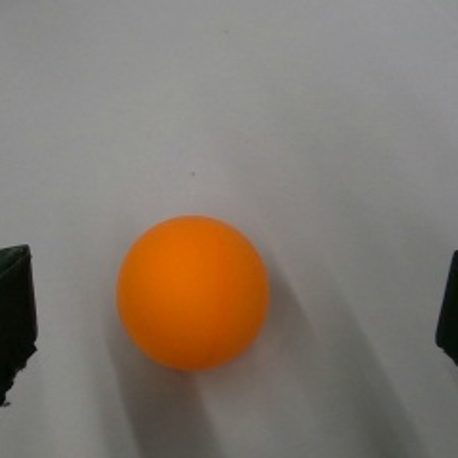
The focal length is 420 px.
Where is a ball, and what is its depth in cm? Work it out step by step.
Location: (191, 292)
Endpoints: (193, 216), (193, 371)
Size in the image = 371 − 216 = 155 px
Actual size ≈ 3.8 cm
Depth = focal length × actual size ÷ size in the image = 420 × 3.8 ÷ 155 = 10.3 cm
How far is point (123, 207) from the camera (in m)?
0.149
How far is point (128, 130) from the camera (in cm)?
16.3
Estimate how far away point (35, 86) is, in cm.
17.8
